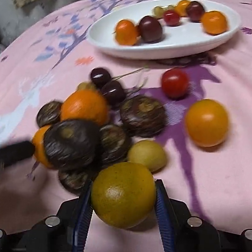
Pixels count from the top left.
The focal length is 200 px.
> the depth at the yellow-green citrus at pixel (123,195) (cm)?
10.0
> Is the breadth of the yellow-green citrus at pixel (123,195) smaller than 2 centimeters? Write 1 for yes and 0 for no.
0
